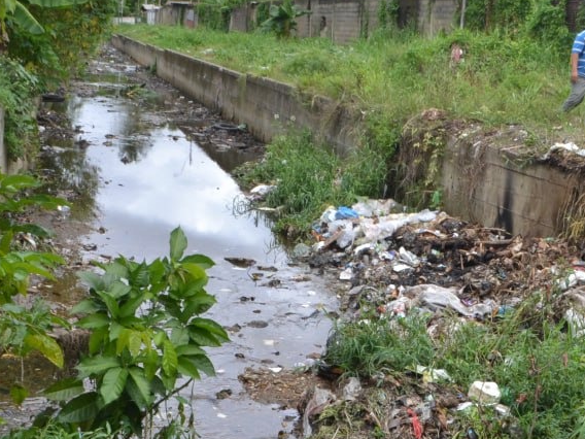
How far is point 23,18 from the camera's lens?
2.96m

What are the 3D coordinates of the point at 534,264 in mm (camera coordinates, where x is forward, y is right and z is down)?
(7175, 1979, 365)

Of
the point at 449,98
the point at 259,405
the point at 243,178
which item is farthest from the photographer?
the point at 243,178

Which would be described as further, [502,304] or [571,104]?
[571,104]

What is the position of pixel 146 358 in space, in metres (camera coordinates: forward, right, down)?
(3.29, -0.53, 0.51)

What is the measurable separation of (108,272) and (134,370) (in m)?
0.40

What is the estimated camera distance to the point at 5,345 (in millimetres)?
2989

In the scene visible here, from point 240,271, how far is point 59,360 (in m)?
6.22

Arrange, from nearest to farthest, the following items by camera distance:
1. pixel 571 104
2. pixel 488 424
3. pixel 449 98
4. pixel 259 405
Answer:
pixel 488 424 < pixel 259 405 < pixel 571 104 < pixel 449 98

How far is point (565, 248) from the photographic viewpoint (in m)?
7.29

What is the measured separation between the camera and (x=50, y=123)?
17637mm

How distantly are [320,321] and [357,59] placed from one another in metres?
9.81

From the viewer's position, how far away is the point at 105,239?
9.81 metres

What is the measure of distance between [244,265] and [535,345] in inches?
168

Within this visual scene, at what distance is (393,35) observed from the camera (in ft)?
67.6

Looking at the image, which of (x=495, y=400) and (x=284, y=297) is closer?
(x=495, y=400)

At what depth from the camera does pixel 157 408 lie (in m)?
3.68

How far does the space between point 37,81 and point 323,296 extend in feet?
22.0

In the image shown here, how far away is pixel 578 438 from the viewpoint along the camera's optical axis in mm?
4389

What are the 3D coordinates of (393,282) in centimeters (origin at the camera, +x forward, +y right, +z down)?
(782, 90, 56)

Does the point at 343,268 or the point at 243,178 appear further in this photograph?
the point at 243,178

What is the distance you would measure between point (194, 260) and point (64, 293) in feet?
13.8

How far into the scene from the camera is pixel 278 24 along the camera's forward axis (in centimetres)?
2883
